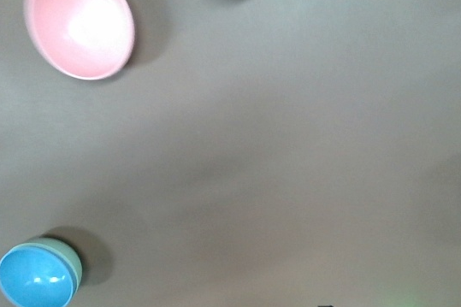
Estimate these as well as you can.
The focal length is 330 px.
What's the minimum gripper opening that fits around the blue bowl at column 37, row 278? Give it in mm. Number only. 135
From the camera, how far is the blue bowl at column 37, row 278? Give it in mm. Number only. 611
